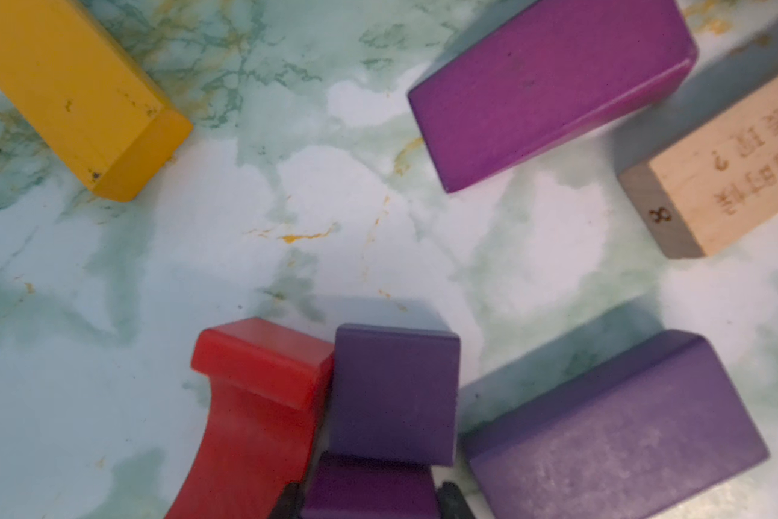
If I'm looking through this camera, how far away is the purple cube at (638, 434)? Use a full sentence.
Measured from the camera, the purple cube at (638, 434) is 9.3cm away.
